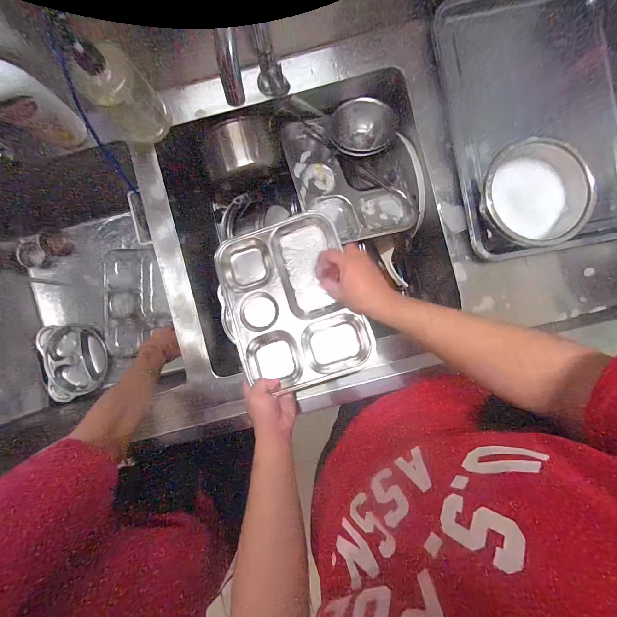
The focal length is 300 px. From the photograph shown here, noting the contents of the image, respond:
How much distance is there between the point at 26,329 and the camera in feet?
2.77

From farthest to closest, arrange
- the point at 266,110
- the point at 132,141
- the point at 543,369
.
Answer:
the point at 266,110 > the point at 132,141 > the point at 543,369

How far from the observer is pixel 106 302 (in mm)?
830

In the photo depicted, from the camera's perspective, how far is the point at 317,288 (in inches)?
21.91

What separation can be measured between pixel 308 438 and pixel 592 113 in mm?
843

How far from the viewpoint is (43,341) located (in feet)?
2.66

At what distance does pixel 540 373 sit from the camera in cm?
33.1

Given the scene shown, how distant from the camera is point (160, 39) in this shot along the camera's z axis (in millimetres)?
503

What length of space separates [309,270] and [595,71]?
24.81 inches

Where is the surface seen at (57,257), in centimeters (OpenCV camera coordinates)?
(-70.2, -14.2, 83.3)

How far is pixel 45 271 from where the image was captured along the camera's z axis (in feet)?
2.73

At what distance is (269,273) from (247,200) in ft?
0.70

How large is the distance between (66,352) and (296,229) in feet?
2.43

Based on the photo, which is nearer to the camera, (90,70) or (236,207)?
(90,70)

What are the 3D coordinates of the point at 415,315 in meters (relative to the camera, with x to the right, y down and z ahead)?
(0.154, 0.010, 0.432)

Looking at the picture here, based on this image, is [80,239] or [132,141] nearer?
[132,141]

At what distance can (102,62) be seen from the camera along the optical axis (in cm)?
43.5

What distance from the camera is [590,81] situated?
1.791 feet

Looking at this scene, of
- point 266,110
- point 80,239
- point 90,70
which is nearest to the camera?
point 90,70

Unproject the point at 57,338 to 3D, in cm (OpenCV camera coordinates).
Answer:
(-69.2, 8.3, 82.2)

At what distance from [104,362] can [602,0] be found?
1328 mm

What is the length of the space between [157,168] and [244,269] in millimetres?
256

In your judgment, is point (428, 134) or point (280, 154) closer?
point (428, 134)
